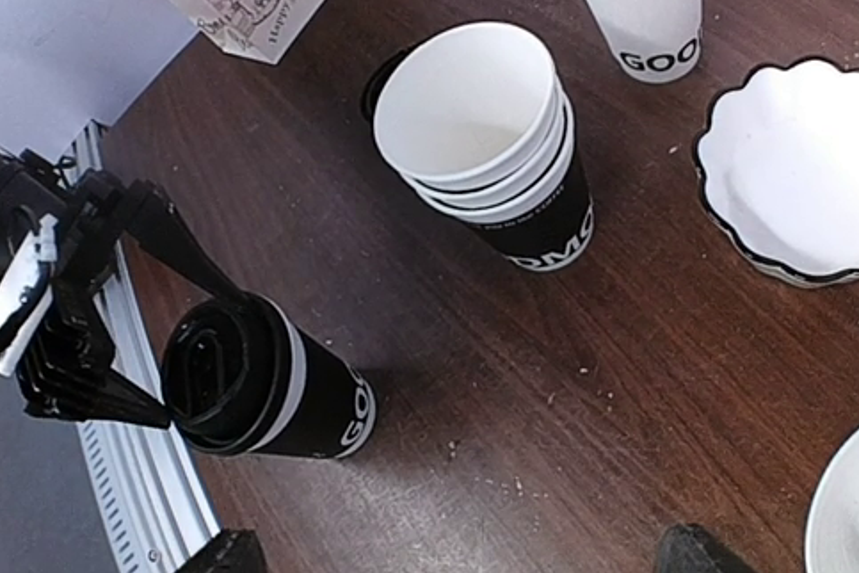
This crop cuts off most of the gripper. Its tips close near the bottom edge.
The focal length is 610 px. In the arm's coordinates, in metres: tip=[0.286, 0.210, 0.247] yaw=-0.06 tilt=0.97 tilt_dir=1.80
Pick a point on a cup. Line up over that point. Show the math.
Cup: at (253, 387)
Where the gripper would land: (633, 543)
Offset right in the picture ≈ -0.155 m
Offset up in the picture ≈ 0.077 m
Picture right, in the arm's axes = (cos(yaw), sin(yaw)) = (cos(-0.06), sin(-0.06)) = (0.998, -0.060)
Picture up, in the arm's axes = (-sin(yaw), cos(yaw)) = (0.060, 0.998)
Move = offset right * picture right + offset up * picture up = -0.155 * (0.998, -0.060) + 0.077 * (0.060, 0.998) = (-0.150, 0.086) m
Goal = tip + move = (0.286, 0.210) + (-0.150, 0.086) = (0.136, 0.296) m
Length of the move = sqrt((-0.150)^2 + 0.086^2) = 0.173 m
Lined up before moving (within 0.02 m)? 0.173 >= 0.02, so no
